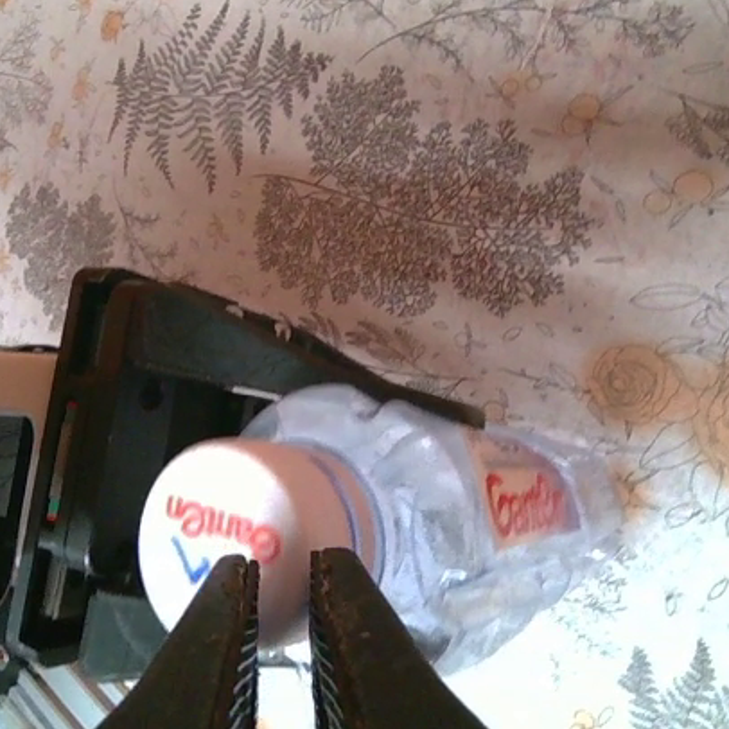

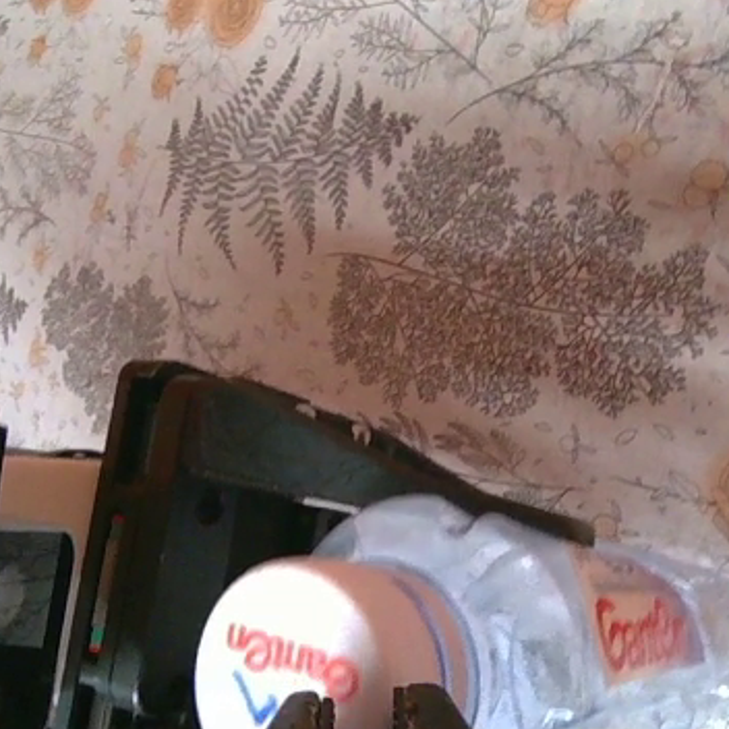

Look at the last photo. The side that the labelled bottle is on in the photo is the right.
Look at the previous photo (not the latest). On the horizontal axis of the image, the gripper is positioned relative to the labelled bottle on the left.
